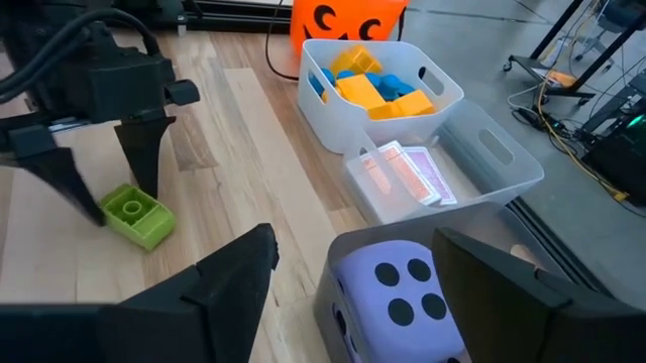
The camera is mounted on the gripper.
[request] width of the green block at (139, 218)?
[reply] 36 mm
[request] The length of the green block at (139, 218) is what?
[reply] 57 mm
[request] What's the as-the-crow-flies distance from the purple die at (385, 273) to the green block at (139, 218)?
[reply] 202 mm
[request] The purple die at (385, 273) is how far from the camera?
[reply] 222 mm
